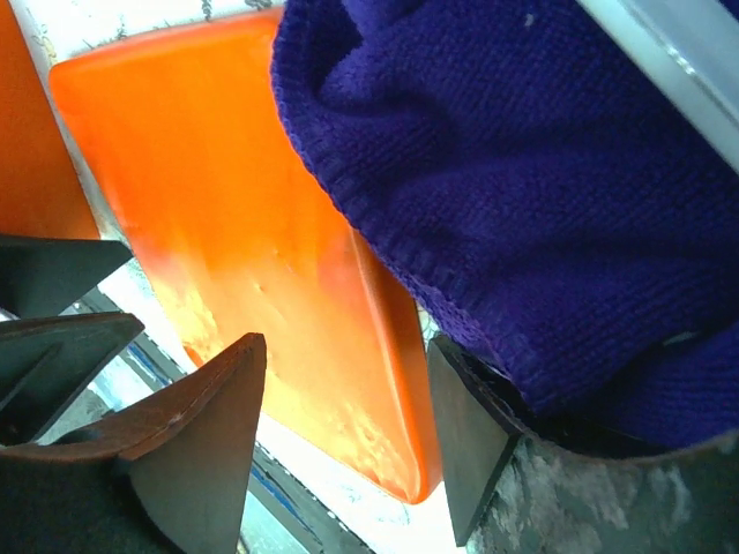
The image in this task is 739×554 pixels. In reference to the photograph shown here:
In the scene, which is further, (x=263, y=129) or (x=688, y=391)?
(x=263, y=129)

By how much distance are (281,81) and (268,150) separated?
1.78 inches

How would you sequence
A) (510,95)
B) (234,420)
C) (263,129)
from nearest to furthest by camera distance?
1. (510,95)
2. (234,420)
3. (263,129)

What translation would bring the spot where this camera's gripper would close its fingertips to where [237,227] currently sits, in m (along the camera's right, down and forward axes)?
(-0.038, -0.037, 0.021)

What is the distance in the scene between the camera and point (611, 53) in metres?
0.064

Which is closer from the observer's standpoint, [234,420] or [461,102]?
[461,102]

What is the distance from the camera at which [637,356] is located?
0.241 ft

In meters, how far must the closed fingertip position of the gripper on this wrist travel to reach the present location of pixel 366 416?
0.044

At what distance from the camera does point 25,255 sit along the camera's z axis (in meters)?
0.269

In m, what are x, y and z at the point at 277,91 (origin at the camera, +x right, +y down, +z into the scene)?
(-0.017, -0.034, 0.092)

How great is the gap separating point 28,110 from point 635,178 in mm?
290

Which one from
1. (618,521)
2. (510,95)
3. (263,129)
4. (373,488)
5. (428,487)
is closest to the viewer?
(618,521)

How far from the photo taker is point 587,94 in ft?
0.223

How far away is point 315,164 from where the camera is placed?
0.085 m

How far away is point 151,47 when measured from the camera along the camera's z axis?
15.0cm

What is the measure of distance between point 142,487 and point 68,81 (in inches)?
7.77

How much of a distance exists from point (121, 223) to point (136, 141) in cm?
7.1

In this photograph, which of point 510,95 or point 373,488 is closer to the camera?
point 510,95

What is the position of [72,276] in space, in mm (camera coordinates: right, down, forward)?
(-176, 0, 287)

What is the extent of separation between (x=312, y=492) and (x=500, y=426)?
0.897ft

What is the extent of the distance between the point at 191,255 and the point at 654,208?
0.180m

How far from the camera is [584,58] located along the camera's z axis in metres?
0.066

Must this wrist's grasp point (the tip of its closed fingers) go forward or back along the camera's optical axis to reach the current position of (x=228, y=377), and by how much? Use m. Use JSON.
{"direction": "back", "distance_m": 0.044}

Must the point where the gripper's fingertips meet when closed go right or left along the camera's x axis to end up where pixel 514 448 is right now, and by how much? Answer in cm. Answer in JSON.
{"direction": "right", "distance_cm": 2.9}

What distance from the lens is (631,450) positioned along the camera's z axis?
6.9cm

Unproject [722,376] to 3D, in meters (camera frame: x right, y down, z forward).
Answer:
(0.046, 0.013, 0.067)

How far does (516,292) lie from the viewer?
82 mm
